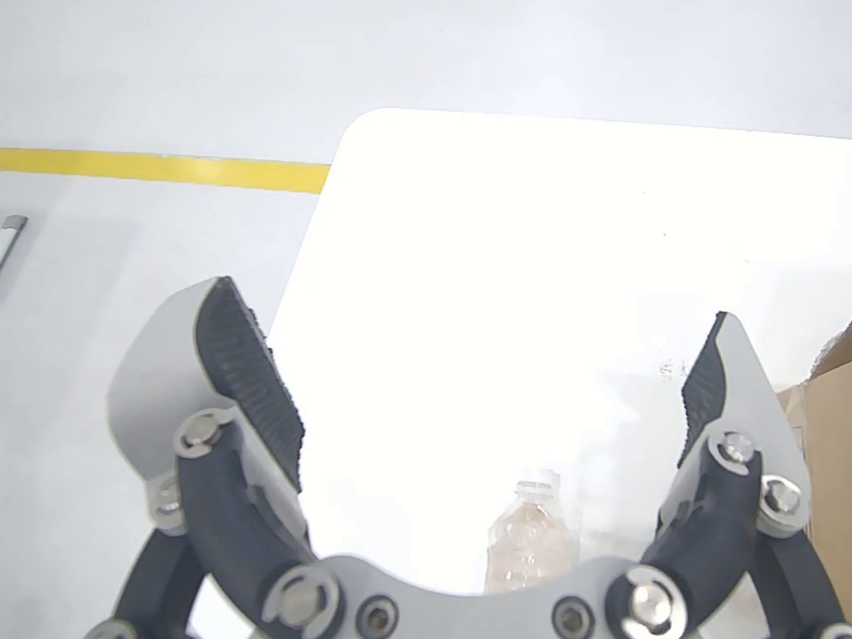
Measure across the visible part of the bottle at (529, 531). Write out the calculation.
True size: about 7.0 cm
Edge pixels: (490, 531), (572, 531)
Size in the image = 572 - 490 = 82 px
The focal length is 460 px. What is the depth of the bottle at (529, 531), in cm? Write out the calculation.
Distance from the camera = focal length * true size / size in the image = 460 * 7.0 / 82 = 39.3 cm
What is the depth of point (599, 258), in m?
0.470
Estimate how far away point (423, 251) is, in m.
0.499
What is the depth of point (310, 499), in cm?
42.0
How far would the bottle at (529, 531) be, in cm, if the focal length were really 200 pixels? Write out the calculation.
Distance from the camera = focal length * true size / size in the image = 200 * 7.0 / 82 = 17.1 cm
